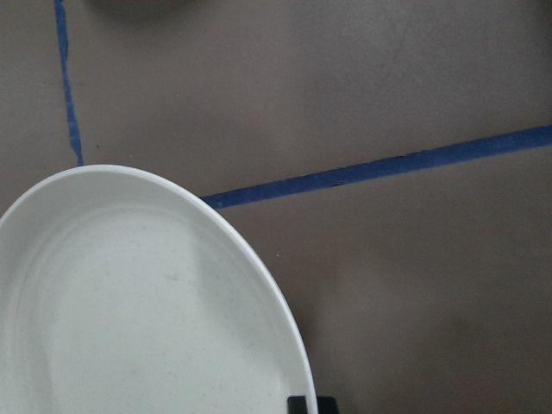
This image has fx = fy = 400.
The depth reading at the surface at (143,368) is 19.6 cm.
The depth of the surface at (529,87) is 20.2 cm.
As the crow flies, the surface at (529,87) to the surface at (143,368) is 24.0 cm.
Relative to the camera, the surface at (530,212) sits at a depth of 20.3 cm.
